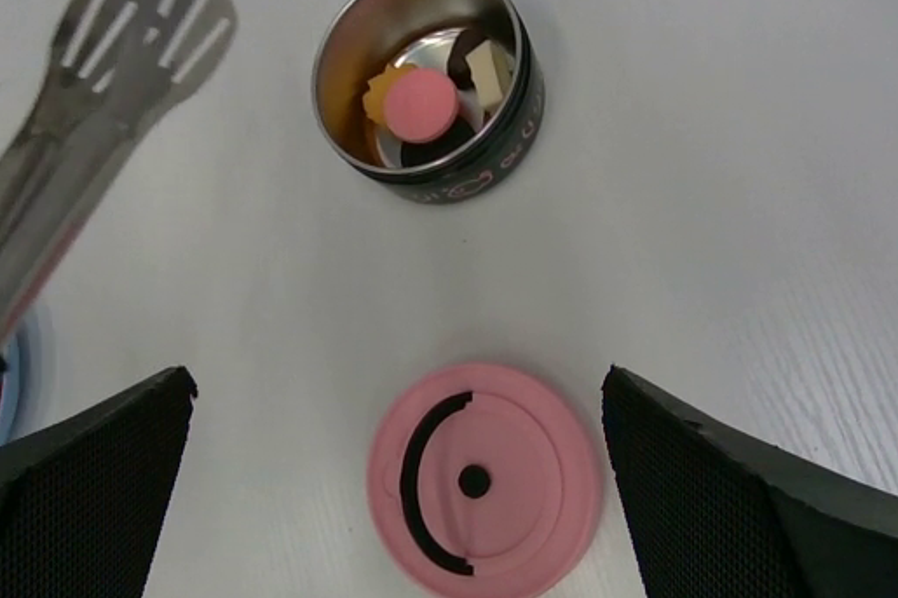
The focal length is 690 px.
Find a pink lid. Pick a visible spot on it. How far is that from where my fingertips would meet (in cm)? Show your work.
Where the fingertips would meet: at (390, 376), depth ≈ 14.9 cm
Pink lid: at (483, 478), depth ≈ 34.5 cm
Ahead = object depth − fingertip depth = 34.5 − 14.9 = 19.6 cm
Right of the fingertips ≈ 4.2 cm
Down from the fingertips ≈ 7.9 cm
Distance = √(ahead² + right² + down²) = √(19.6² + 4.2² + 7.9²) = 21.5 cm
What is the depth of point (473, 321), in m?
0.380
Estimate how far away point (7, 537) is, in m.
0.081
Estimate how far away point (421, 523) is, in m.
0.346
